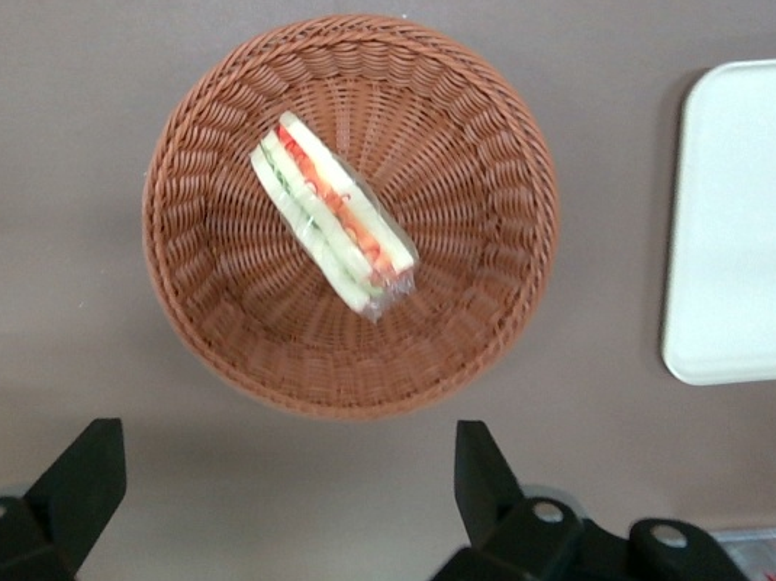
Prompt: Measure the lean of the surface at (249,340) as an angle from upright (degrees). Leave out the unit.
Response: 31

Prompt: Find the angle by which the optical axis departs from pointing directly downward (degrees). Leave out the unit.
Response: 21

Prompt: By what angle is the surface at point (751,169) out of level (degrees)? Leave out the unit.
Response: 0

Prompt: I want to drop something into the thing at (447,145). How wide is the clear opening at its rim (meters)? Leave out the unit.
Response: 0.273

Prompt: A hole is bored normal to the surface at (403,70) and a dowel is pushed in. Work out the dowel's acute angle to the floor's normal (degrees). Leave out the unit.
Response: 63

